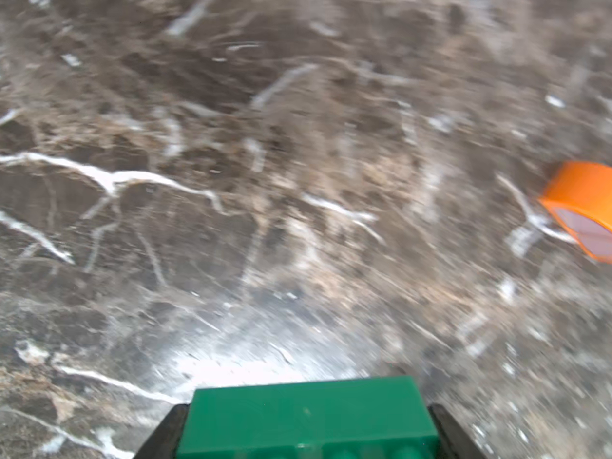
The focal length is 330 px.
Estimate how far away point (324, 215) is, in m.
0.201
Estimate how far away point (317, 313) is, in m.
0.211
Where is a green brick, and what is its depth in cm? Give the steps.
Pixel: (307, 456)
Edges: (177, 453), (434, 453)
Span in pixels = 434 - 177 = 257 px
True span ~ 6.1 cm
Distance = focal length * true span / span in pixels = 330 * 6.1 / 257 = 7.8 cm
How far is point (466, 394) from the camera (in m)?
0.242
